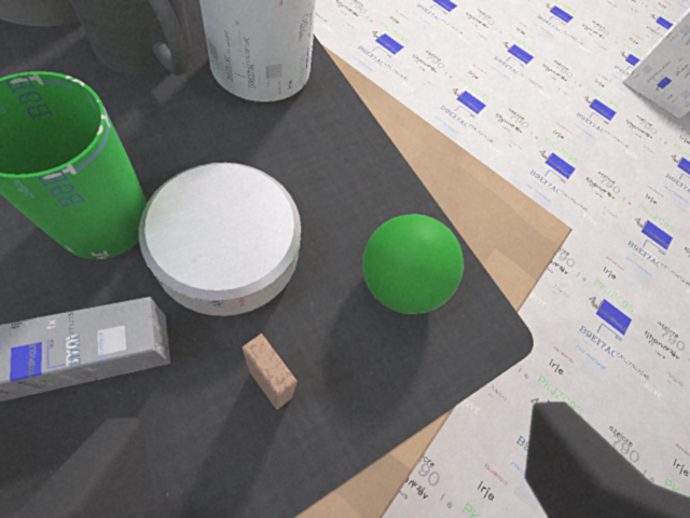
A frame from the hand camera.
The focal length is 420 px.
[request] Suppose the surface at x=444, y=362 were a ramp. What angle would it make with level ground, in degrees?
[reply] approx. 0°
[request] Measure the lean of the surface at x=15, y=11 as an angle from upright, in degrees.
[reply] approx. 0°
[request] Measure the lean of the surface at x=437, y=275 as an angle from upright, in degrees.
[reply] approx. 53°
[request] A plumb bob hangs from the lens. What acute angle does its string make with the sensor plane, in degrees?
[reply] approx. 64°
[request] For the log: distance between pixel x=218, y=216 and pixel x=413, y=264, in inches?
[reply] approx. 4 in
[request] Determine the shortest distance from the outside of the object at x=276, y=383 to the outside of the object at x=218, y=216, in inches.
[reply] approx. 1 in
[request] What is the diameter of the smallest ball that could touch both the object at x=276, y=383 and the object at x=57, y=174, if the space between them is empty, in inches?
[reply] approx. 4 in
